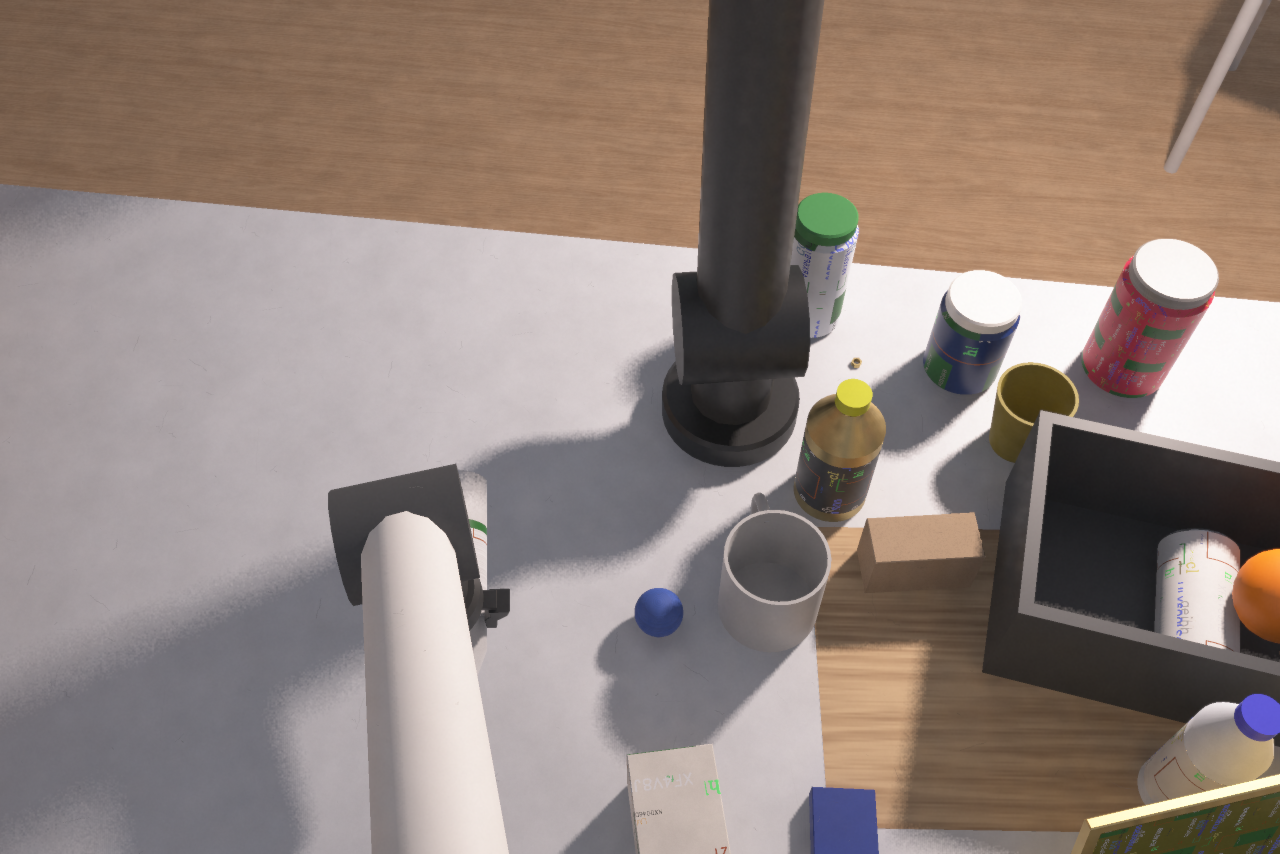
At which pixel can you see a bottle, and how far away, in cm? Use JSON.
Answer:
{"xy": [1213, 750], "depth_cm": 87.0}

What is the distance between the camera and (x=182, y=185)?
2.454m

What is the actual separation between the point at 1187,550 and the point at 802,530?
1.093 feet

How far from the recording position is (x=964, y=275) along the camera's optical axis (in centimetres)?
114.6

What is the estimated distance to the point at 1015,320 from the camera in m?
1.126

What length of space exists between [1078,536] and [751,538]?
0.314 meters

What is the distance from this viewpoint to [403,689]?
1.795 ft

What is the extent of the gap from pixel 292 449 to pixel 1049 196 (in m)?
1.792

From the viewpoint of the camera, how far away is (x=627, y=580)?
3.576 ft

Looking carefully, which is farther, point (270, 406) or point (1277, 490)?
point (270, 406)

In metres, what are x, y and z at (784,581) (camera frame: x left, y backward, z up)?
(-0.130, -1.085, -0.139)

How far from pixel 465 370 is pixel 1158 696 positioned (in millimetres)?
705

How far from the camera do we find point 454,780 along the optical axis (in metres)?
0.492

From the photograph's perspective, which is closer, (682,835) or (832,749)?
(682,835)

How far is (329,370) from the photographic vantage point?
122.2cm

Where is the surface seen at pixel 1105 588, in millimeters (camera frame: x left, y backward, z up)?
(-419, -1082, -145)

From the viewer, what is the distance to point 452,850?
45.5 cm

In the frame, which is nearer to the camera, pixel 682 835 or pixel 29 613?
pixel 682 835

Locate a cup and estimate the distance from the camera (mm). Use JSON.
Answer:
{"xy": [1026, 402], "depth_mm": 1165}
